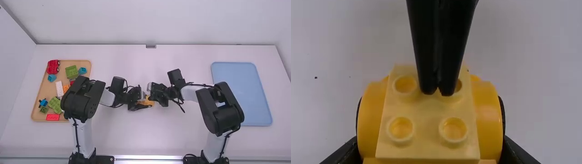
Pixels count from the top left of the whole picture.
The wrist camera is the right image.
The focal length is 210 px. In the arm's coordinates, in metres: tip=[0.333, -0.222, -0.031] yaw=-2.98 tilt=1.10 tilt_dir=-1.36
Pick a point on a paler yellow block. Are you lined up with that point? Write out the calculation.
Paler yellow block: at (427, 129)
Where the gripper would land if lowered vertically: (427, 148)
Offset right in the image ~ 0.003 m
Offset up in the image ~ -0.005 m, ignoring height (the point only appears above the landing spot because of the viewpoint)
Image right, in the arm's axes = (cos(yaw), sin(yaw)) = (cos(-2.98), sin(-2.98)) = (-0.987, -0.161)
Image up, in the arm's axes = (-sin(yaw), cos(yaw)) = (0.161, -0.987)
Move = offset right * image right + offset up * image up = 0.003 * (-0.987, -0.161) + (-0.005) * (0.161, -0.987) = (-0.004, 0.004) m
Target = tip + move = (0.333, -0.222) + (-0.004, 0.004) = (0.329, -0.218) m
Length of the move = sqrt((-0.004)**2 + 0.004**2) = 0.006 m
Lined up (within 0.02 m)? 0.006 < 0.02, so yes
